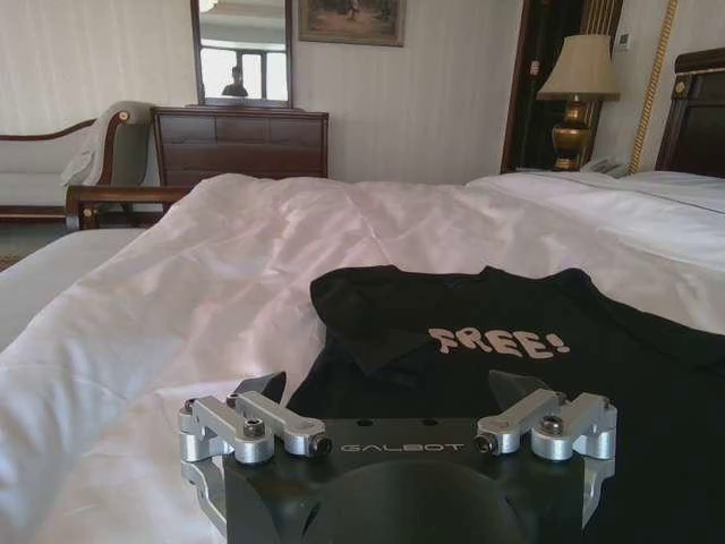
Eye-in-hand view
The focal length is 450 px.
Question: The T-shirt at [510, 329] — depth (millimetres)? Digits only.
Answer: 570

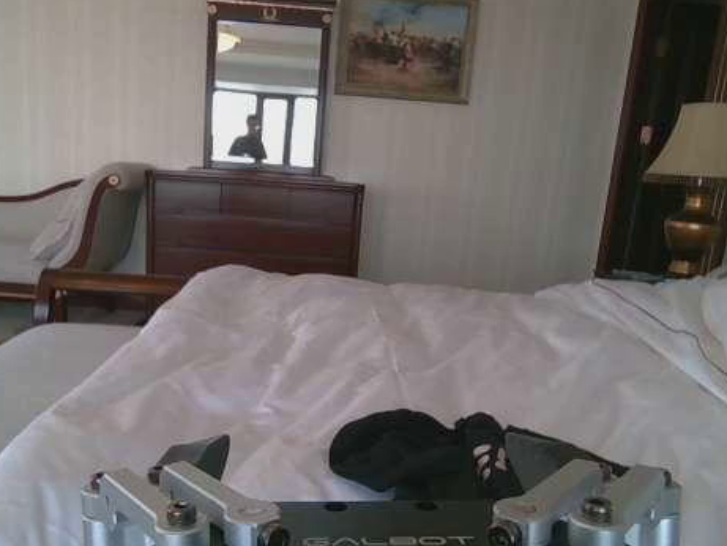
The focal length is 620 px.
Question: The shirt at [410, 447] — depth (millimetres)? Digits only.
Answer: 680

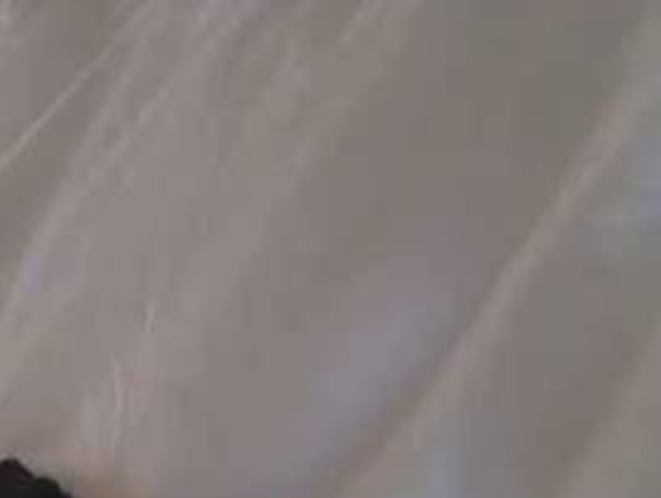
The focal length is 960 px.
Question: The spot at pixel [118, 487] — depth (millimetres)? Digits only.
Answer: 281

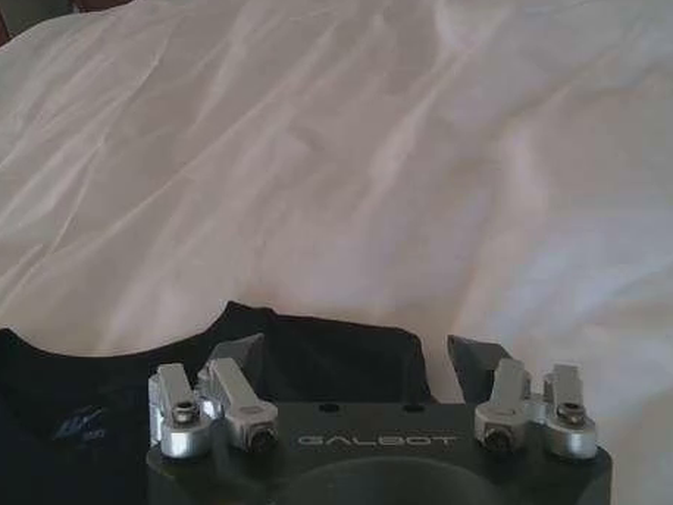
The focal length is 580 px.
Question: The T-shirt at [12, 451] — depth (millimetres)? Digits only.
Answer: 316

